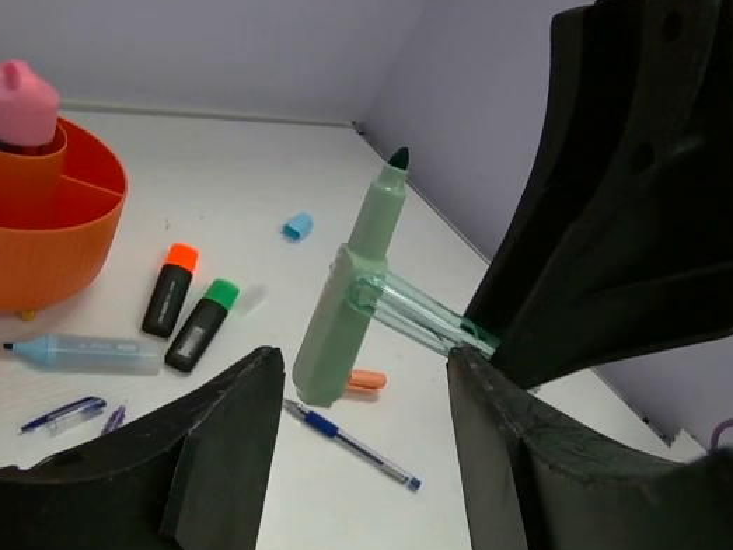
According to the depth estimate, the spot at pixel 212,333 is 0.460 meters from the camera.
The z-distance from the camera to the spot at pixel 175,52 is 0.691 meters.
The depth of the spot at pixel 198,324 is 0.456 meters.
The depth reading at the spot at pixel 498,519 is 0.084 meters.
